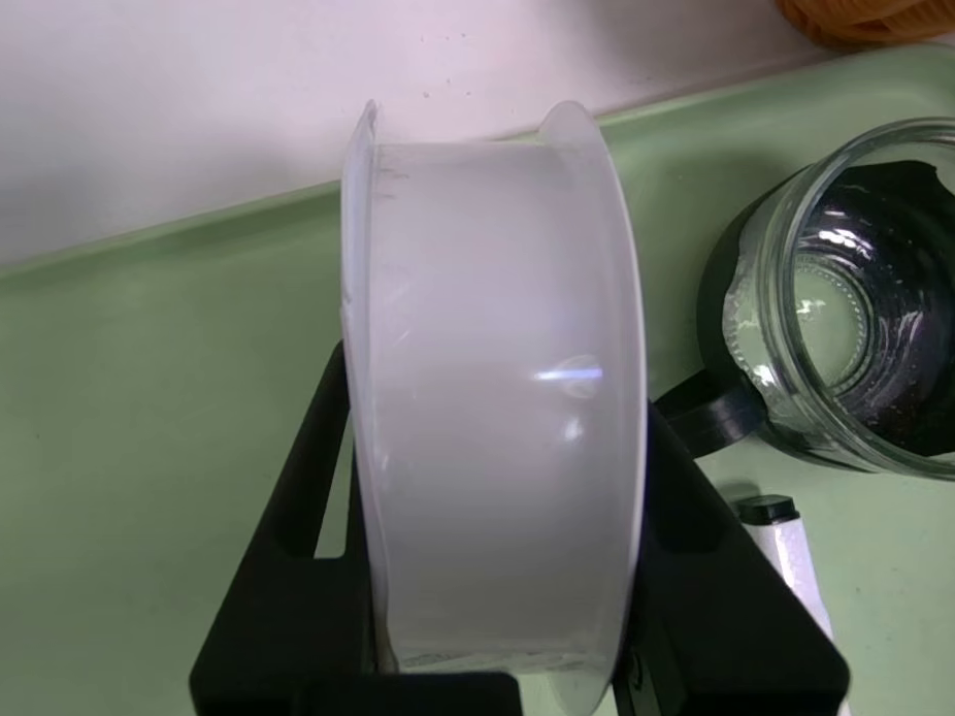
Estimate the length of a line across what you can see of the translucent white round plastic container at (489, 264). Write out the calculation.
Actual size ≈ 3.5 cm
Edges: (352, 411), (646, 409)
Size in the image = sqrt((646 - 352)^2 + (411 - 409)^2) = 294 px
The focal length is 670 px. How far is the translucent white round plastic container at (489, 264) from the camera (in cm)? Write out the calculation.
Distance from the camera = focal length * actual size / size in the image = 670 * 3.5 / 294 = 8.0 cm
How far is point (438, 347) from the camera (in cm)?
8.0
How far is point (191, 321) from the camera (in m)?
0.181
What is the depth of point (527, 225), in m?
0.087
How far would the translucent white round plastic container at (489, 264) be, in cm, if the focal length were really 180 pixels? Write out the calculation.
Distance from the camera = focal length * actual size / size in the image = 180 * 3.5 / 294 = 2.1 cm
